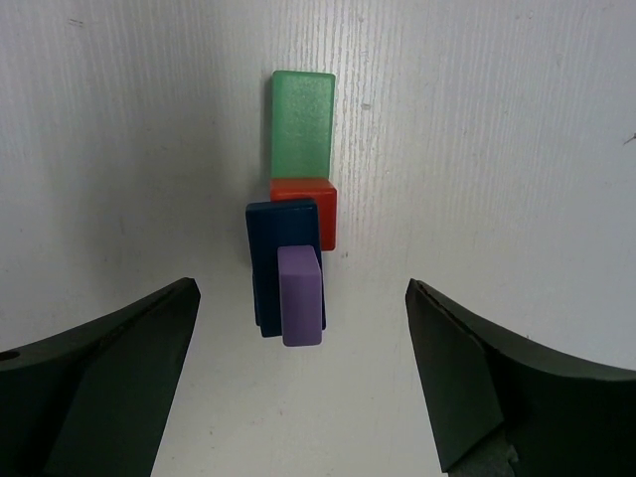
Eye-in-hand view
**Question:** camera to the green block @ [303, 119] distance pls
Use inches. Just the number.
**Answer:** 7.5

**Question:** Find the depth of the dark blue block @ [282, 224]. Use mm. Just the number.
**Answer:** 161

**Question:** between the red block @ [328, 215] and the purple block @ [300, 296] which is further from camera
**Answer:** red block

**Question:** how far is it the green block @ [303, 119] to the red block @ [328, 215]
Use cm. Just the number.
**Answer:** 5.2

